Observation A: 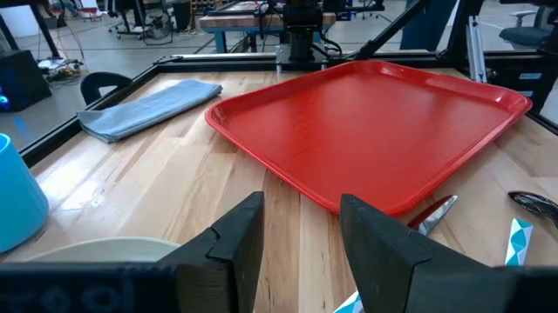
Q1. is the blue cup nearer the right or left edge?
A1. left

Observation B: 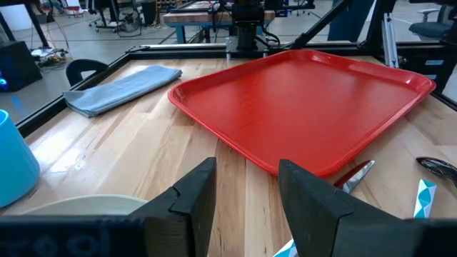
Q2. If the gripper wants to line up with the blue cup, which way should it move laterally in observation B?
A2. left

